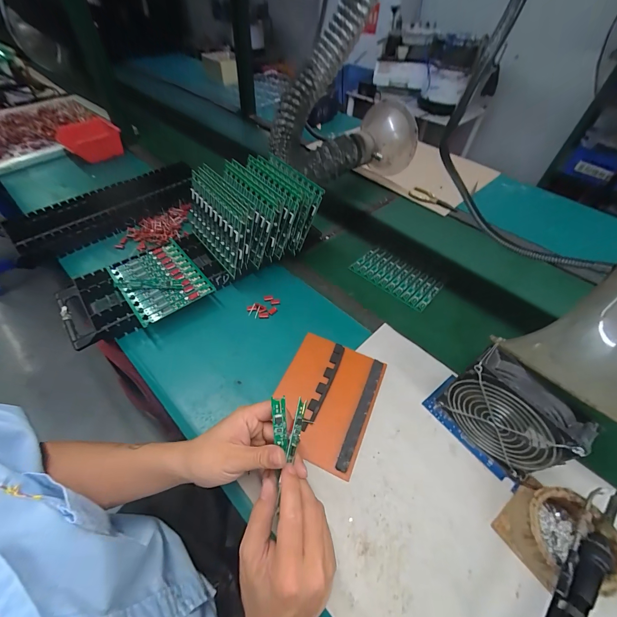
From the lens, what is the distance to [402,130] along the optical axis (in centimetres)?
75.0

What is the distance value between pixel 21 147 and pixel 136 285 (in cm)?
72.8

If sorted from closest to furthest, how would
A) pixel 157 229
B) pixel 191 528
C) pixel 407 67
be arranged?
pixel 191 528 → pixel 157 229 → pixel 407 67

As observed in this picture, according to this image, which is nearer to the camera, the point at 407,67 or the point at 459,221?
the point at 459,221

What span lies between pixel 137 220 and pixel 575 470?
0.830 m

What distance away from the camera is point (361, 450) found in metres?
0.368

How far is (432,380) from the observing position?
43.8 centimetres

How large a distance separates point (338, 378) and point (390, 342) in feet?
0.356

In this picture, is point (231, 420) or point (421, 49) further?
point (421, 49)

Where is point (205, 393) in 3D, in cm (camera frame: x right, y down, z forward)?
(-14.5, 11.9, 41.6)

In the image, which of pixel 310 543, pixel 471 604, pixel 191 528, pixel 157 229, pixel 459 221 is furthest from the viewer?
pixel 459 221

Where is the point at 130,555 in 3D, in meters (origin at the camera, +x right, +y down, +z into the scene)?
(-0.171, 0.236, 0.282)

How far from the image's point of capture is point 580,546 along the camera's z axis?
0.275 metres

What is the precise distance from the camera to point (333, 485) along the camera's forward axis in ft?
1.130

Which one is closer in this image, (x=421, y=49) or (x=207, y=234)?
(x=207, y=234)

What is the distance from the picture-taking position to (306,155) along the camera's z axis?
0.667 m

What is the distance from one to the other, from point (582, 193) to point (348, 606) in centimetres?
211.7

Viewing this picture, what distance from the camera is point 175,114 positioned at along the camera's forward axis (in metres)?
0.986

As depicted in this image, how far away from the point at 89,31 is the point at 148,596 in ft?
3.398

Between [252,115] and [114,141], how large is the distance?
1.448 ft

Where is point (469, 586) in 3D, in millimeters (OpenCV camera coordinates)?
(162, 279, 296)

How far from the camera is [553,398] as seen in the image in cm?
30.5

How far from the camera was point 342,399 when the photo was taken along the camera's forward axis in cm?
40.9
